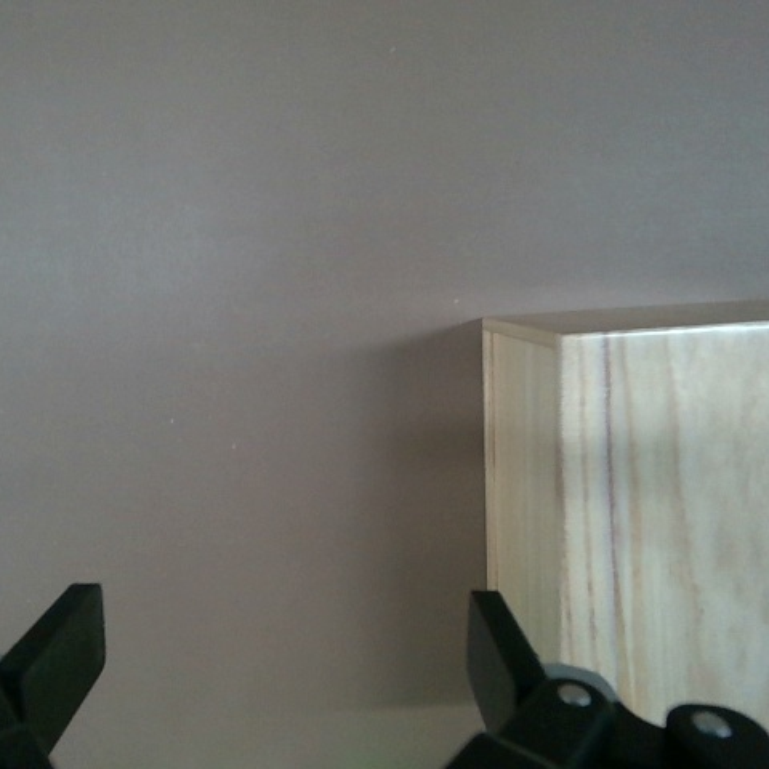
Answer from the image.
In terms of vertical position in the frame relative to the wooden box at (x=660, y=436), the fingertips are further down.
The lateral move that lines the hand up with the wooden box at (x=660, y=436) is 0.227 m to the right.
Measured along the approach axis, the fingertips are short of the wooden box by 0.237 m.
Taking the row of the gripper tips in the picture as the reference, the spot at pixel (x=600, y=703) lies below it.
